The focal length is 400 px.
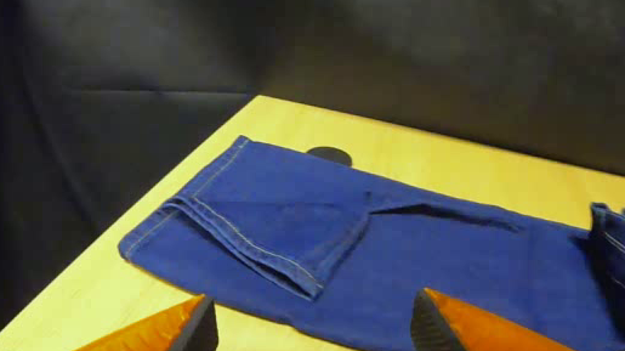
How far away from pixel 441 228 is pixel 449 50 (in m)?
0.253

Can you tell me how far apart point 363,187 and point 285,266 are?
13.3 centimetres

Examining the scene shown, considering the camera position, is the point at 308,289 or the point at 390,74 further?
the point at 390,74

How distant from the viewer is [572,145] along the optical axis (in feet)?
1.542

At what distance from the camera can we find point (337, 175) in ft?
1.259

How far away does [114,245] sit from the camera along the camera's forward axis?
278mm

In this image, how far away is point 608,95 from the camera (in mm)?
403

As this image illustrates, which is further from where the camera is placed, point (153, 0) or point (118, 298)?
point (153, 0)

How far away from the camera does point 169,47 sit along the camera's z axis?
18.99 inches

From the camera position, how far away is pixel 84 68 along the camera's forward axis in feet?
1.570

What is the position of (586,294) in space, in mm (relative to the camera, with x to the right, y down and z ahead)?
(241, 127, 268)

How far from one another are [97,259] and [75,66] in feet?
1.236

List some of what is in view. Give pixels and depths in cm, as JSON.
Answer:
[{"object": "jeans", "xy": [387, 261], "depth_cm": 30.2}]

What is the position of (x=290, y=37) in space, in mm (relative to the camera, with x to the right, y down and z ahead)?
(-29, -203, 473)

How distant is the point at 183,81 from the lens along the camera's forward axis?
1.677ft

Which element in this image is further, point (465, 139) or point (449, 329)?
point (465, 139)

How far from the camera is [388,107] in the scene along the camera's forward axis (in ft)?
1.684

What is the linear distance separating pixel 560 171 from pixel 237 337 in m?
0.470
